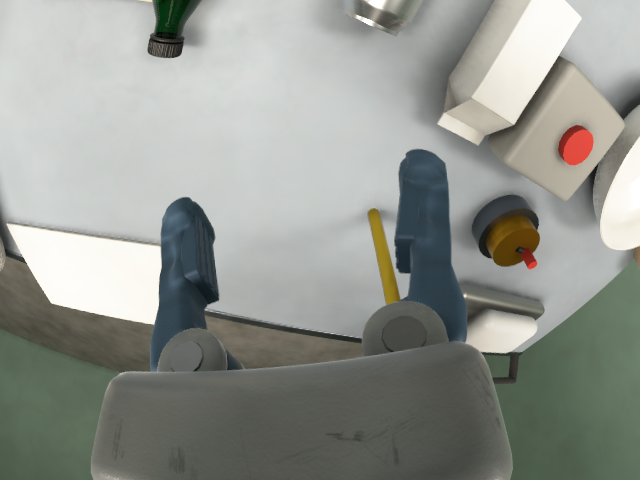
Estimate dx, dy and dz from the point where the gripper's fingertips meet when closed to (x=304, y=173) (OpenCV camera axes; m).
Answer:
(-0.010, -0.060, 0.257)

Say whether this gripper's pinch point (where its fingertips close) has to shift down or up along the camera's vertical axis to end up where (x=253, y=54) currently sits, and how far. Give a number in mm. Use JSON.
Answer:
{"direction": "up", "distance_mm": 160}

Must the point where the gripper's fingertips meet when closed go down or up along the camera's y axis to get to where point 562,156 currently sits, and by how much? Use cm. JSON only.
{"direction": "up", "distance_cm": 6.9}

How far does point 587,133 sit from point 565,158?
0.037m

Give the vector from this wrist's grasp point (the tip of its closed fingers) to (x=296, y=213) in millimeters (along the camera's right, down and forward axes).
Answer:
(-22, -17, 300)

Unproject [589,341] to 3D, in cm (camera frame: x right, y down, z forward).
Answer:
(198.1, 74.6, 178.7)

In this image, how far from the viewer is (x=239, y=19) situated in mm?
252

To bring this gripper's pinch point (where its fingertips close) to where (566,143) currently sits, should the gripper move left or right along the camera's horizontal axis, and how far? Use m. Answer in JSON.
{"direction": "right", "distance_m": 0.252}

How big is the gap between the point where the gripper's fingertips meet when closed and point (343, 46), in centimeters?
22.9

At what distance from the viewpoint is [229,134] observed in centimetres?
33.8

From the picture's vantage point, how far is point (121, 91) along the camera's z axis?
0.287 m

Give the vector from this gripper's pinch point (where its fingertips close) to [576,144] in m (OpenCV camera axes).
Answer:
(0.267, -0.080, 0.133)

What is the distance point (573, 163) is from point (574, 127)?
1.60 inches

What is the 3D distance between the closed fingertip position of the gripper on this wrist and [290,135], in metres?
0.243

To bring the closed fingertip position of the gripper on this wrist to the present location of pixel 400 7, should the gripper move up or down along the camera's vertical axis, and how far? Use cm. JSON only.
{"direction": "up", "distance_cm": 15.9}

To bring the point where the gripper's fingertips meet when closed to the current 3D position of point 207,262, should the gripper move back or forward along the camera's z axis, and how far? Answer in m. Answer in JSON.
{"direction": "back", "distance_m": 0.017}

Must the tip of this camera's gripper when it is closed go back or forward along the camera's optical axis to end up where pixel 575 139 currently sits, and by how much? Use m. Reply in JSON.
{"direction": "forward", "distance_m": 0.129}

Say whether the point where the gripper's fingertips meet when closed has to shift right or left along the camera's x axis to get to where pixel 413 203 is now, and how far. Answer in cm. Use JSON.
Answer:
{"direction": "right", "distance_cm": 3.5}

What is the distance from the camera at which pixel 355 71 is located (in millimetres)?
295

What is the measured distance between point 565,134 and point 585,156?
4.1 centimetres
